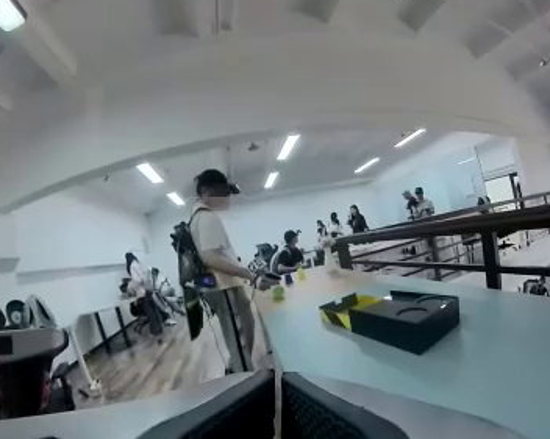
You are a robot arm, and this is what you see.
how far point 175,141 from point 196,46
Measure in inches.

about 42.0 in

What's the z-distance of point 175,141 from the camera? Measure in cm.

about 193.1 cm

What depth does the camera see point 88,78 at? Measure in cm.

about 182.8 cm

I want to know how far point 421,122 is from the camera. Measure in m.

about 2.488 m

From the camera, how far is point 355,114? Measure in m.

about 2.305 m

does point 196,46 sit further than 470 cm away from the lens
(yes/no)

no

